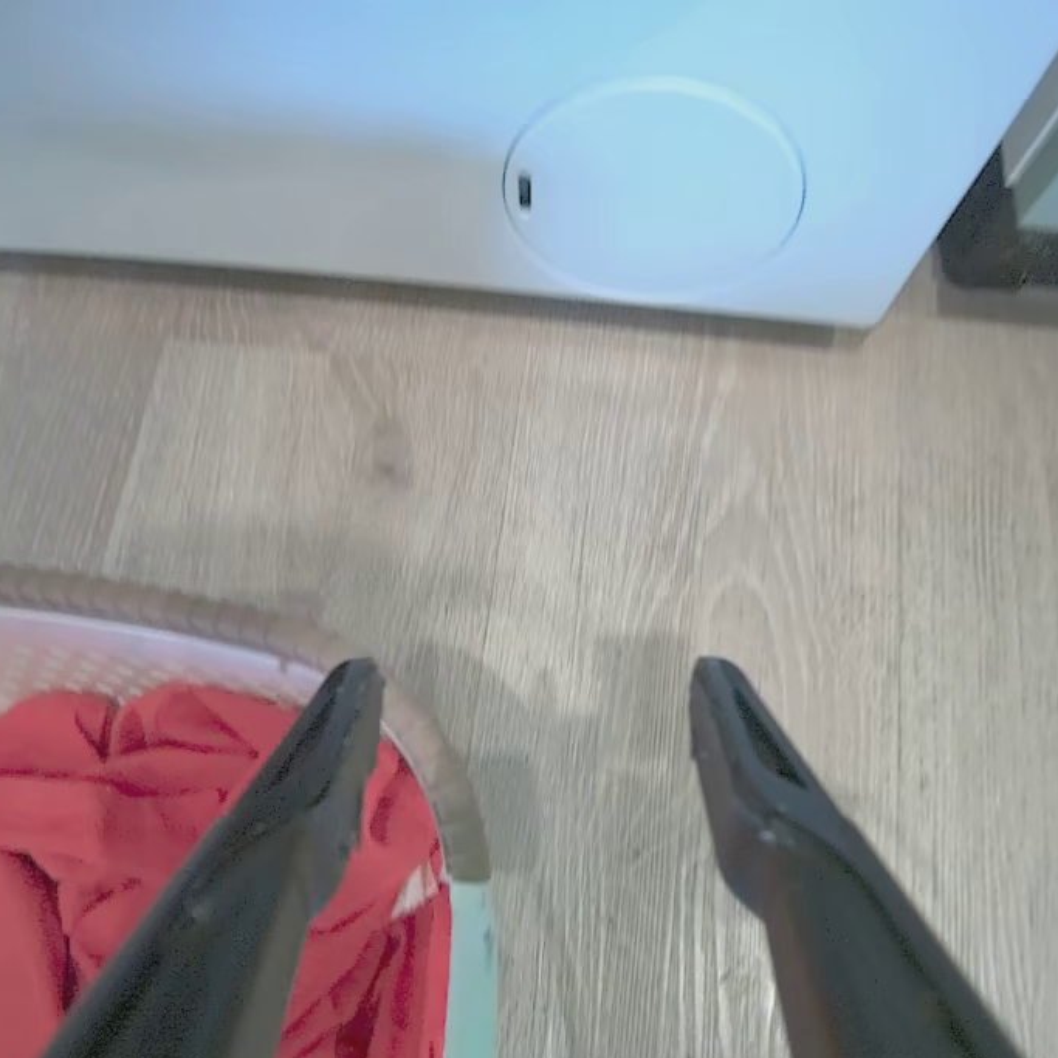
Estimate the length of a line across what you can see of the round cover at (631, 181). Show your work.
Physical size ≈ 10.5 cm
Edges: (507, 176), (802, 190)
Size in the image = √((802 − 507)² + (190 − 176)²) = 295 px
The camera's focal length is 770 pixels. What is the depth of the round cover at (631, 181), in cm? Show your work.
Depth = focal length × physical size ÷ size in the image = 770 × 10.5 ÷ 295 = 27.4 cm
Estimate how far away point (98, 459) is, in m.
0.372
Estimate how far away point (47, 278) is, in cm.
40.0
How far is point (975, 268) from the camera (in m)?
0.331
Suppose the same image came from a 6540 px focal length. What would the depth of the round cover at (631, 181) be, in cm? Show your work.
Depth = focal length × physical size ÷ size in the image = 6540 × 10.5 ÷ 295 = 232.8 cm
